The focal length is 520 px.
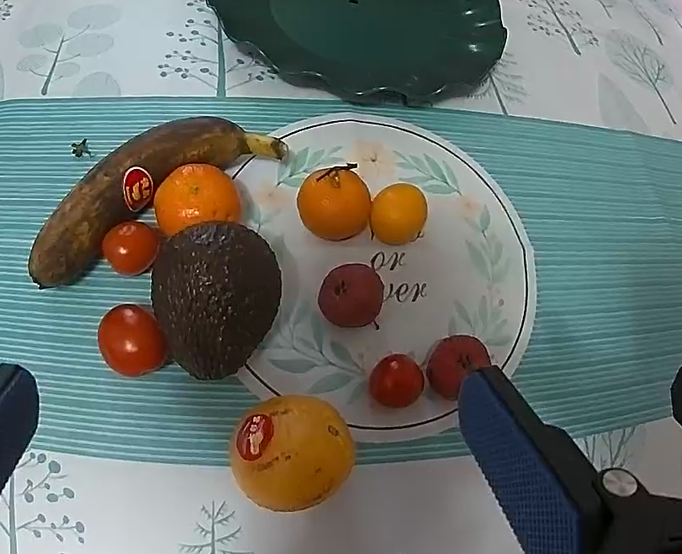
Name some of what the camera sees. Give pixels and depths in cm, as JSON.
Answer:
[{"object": "mandarin", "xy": [198, 199], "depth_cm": 25.1}, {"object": "dark avocado", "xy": [217, 300], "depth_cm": 21.7}, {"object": "empty dark green scalloped plate", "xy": [356, 10], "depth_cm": 37.4}, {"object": "browned banana", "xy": [120, 195], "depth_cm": 25.1}]

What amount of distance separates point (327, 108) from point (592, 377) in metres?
0.245

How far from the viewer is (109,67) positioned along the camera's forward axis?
1.047 feet

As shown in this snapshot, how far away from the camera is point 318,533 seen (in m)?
0.231

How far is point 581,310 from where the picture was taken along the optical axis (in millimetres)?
308

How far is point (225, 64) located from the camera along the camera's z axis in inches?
13.26

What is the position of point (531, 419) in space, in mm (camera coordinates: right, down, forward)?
(39, 28, 96)

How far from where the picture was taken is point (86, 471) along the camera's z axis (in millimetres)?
220

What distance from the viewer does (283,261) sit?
0.285m

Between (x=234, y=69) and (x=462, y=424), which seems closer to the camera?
(x=462, y=424)

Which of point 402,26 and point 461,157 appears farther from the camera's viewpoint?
point 402,26

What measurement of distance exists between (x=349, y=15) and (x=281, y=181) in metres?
0.166

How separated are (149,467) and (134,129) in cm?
20.8

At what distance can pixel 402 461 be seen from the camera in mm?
253

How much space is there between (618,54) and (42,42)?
1.745 feet

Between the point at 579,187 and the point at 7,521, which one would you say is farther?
the point at 579,187

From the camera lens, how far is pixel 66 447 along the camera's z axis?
222mm

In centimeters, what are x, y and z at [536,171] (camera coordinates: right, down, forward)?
(14.2, -7.1, 34.8)
